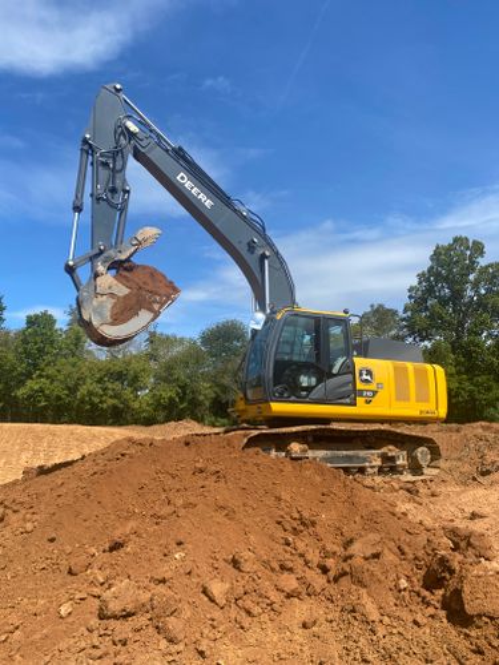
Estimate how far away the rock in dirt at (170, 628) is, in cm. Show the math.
Edges: (156, 629), (185, 629)
True size ≈ 19.7 cm
Size in the image = 185 − 156 = 29 px
Focal length ≈ 650 px
Depth = focal length × true size ÷ size in the image = 650 × 19.7 ÷ 29 = 441.6 cm
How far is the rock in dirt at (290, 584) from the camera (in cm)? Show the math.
Edges: (275, 585), (300, 585)
True size ≈ 19.6 cm
Size in the image = 300 − 275 = 25 px
Depth = focal length × true size ÷ size in the image = 650 × 19.6 ÷ 25 = 509.6 cm
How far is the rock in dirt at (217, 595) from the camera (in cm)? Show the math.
Edges: (219, 580), (219, 607)
True size ≈ 20.8 cm
Size in the image = 607 − 580 = 27 px
Depth = focal length × true size ÷ size in the image = 650 × 20.8 ÷ 27 = 500.7 cm
